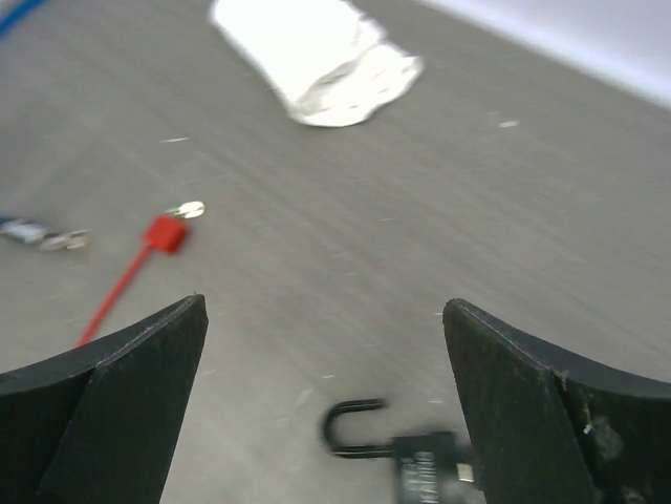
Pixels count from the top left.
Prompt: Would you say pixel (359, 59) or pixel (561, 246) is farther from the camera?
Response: pixel (359, 59)

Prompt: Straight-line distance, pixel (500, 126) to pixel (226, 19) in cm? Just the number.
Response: 34.5

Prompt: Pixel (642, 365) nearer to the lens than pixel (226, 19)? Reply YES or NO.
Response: YES

